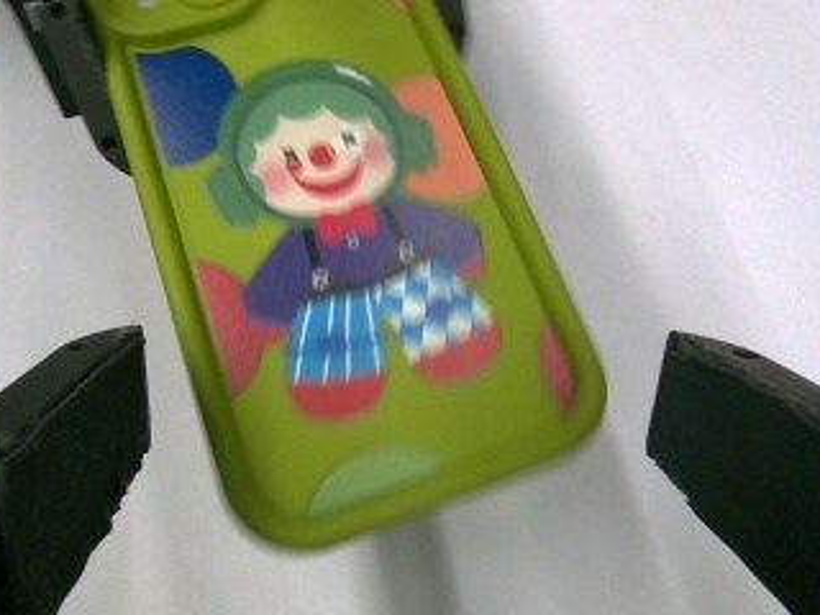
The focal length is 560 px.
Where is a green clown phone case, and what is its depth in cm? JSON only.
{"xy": [393, 365], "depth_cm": 10.6}
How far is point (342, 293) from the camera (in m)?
0.109
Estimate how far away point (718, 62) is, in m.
0.226
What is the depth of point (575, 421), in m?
0.103
